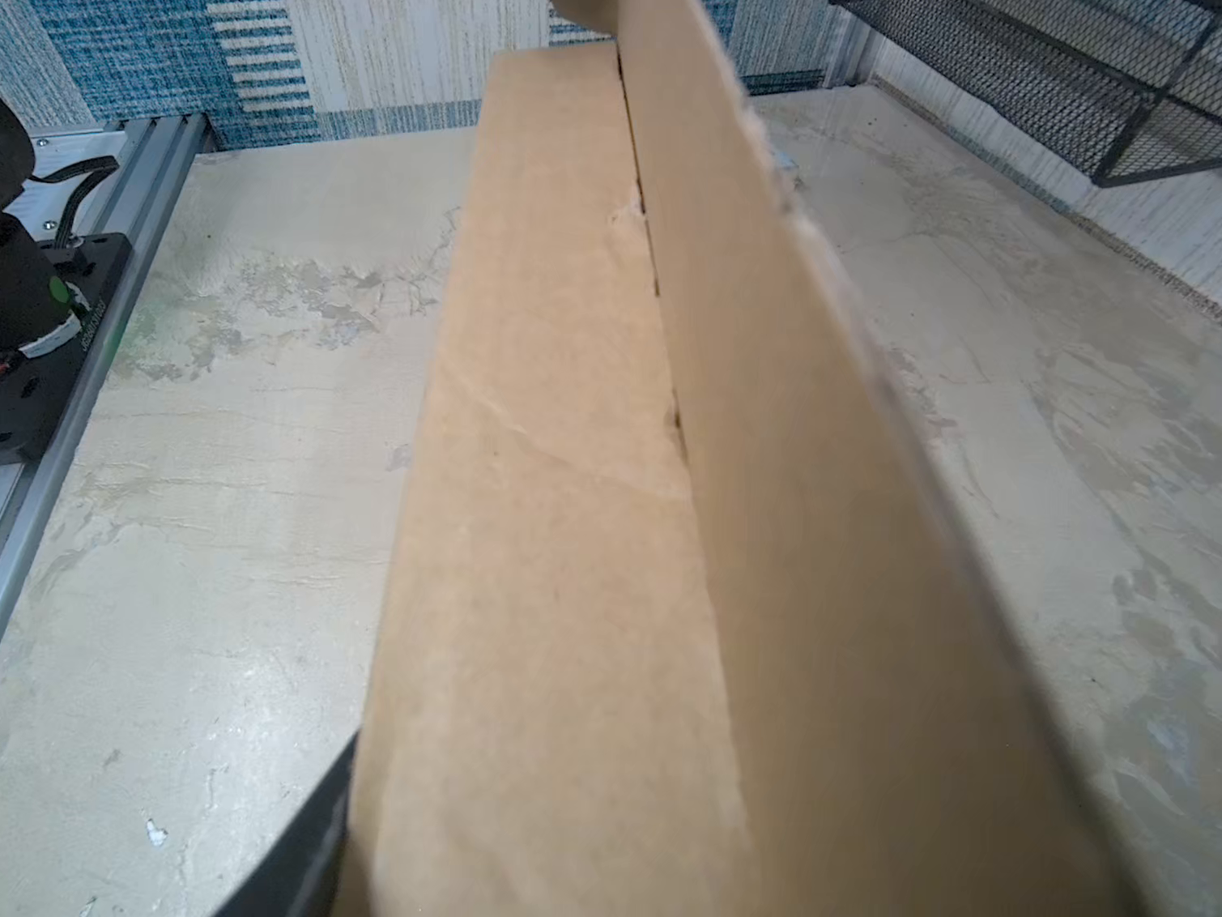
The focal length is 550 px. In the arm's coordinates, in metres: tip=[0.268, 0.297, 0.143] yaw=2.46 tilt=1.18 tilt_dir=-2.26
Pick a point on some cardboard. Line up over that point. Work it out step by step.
Cardboard: at (549, 535)
Going straight down, the gripper lands at: (537, 736)
Gap right in the picture ≈ 0.001 m
Gap up in the picture ≈ 0.020 m
Picture right, in the arm's axes = (cos(yaw), sin(yaw)) = (cos(2.46), sin(2.46)) = (-0.777, 0.630)
Picture up, in the arm's axes = (-sin(yaw), cos(yaw)) = (-0.630, -0.777)
Move = gap right × picture right + gap up × picture up = 0.001 × (-0.777, 0.630) + 0.020 × (-0.630, -0.777) = (-0.013, -0.015) m
Target = tip + move = (0.268, 0.297) + (-0.013, -0.015) = (0.255, 0.282) m
Distance to move = √((-0.013)² + (-0.015)²) = 0.01985 m
Lined up to begin with (within 0.02 m)? 0.01985 < 0.02, so yes
